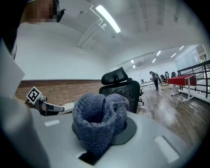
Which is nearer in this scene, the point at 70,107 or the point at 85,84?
the point at 70,107

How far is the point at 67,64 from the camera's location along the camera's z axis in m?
1.23

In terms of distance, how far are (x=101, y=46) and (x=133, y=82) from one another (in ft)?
8.79

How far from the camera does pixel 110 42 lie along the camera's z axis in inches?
86.91

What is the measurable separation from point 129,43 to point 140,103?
119.84 inches

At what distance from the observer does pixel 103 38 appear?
1.79 meters

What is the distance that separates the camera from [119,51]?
2468 mm

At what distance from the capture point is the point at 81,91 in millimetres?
1598

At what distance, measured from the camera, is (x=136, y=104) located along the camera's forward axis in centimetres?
38.3

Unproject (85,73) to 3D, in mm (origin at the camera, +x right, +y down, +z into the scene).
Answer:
(-715, -349, 1724)

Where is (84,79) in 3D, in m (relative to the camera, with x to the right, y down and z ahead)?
(-0.718, -0.150, 1.653)

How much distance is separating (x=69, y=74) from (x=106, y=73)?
1218 mm

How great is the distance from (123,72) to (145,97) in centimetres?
285.2

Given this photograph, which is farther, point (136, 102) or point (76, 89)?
point (76, 89)

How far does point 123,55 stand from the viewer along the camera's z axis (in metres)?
2.36

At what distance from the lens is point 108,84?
2.158 feet

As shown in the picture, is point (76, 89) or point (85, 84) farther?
point (85, 84)

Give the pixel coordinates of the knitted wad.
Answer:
[98,119]
